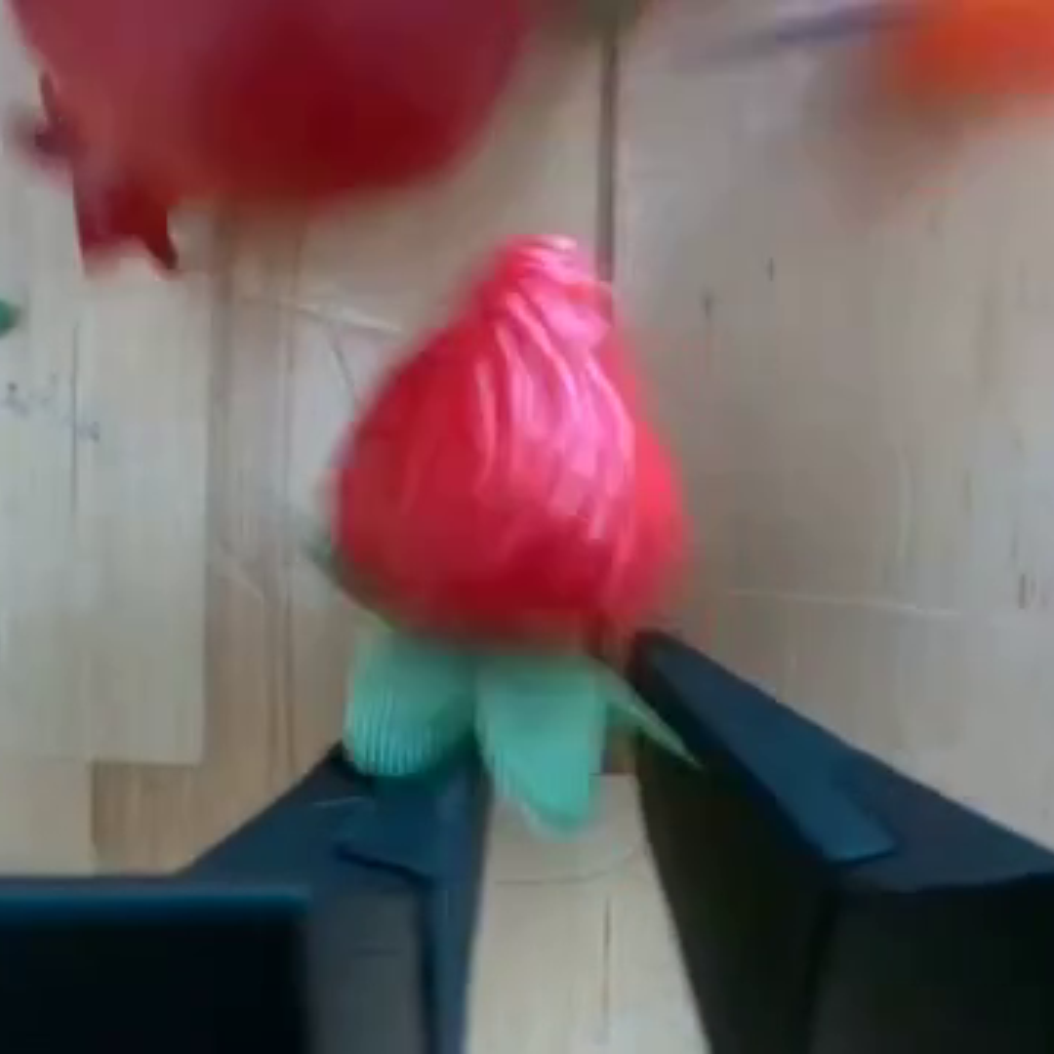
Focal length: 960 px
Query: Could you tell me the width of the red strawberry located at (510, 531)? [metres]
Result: I'd say 0.034 metres.
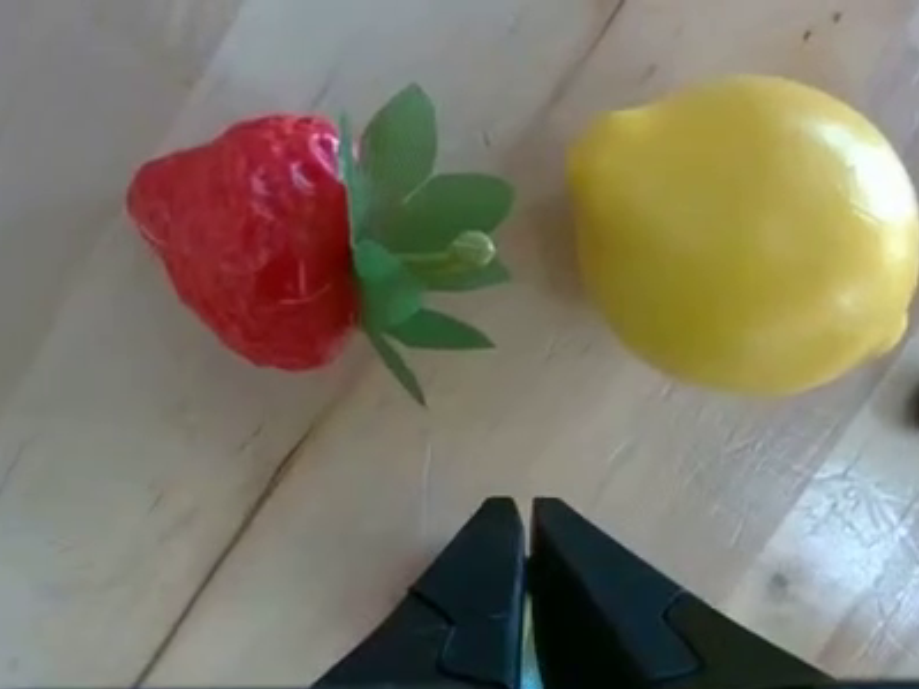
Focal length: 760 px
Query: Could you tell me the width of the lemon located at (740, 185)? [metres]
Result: I'd say 0.045 metres.
